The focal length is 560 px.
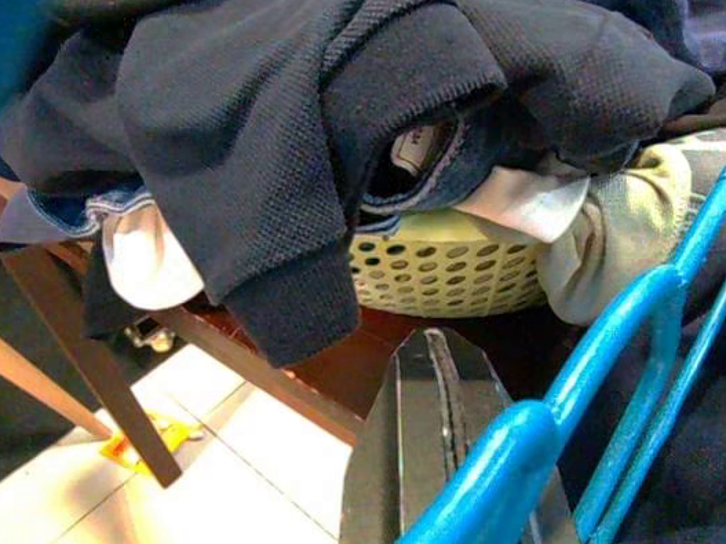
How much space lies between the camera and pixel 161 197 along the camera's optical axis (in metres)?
0.155

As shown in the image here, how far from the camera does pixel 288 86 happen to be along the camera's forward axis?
11.7 centimetres

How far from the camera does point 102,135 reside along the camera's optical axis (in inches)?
7.13

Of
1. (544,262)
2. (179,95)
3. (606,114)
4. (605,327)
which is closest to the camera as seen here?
(605,327)

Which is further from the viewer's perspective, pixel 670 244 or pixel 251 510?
pixel 251 510

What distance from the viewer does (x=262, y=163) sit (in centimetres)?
11.8

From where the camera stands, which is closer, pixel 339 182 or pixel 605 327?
pixel 605 327

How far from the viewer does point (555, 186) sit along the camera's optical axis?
0.539 ft

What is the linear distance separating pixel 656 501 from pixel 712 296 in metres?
0.068

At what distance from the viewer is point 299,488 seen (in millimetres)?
944

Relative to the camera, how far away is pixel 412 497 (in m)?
0.066

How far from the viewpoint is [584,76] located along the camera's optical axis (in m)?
0.107

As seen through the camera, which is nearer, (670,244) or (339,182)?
(339,182)

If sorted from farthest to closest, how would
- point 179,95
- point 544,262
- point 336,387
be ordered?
point 336,387, point 544,262, point 179,95

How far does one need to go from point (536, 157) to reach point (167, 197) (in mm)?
105

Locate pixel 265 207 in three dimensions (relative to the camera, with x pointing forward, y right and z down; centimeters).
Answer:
(11.5, -2.0, -1.3)

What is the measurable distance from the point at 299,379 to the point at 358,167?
0.167m

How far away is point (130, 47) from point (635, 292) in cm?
15.8

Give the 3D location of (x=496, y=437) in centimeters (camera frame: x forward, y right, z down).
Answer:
(6.1, 1.5, 1.8)

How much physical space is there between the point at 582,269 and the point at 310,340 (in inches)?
4.09

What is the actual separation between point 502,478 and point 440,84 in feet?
0.245

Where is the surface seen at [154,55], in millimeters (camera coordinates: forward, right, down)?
(165, -60, -63)

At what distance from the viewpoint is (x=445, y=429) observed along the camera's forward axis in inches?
2.95
